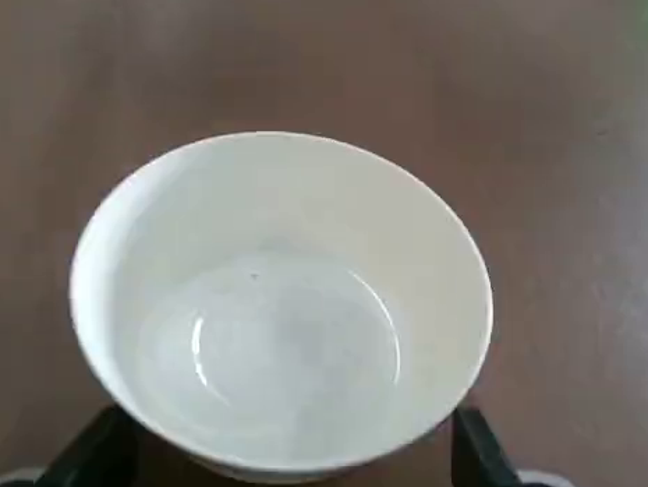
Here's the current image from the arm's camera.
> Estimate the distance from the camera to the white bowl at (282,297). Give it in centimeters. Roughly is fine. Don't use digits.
twenty centimetres
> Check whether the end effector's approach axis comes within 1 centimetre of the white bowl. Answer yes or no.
no
